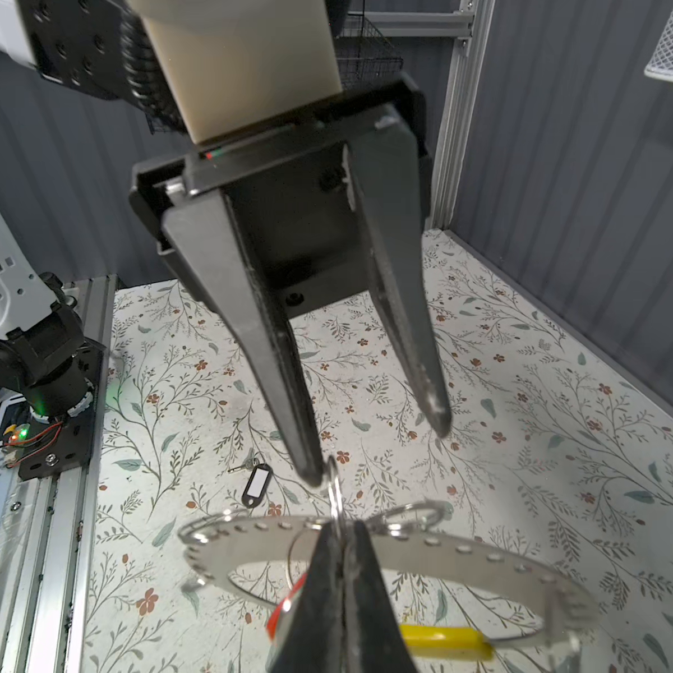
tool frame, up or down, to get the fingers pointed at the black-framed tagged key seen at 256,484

down

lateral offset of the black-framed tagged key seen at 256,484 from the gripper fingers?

9.7cm to the left

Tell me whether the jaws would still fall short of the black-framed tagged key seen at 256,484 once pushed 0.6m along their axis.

no

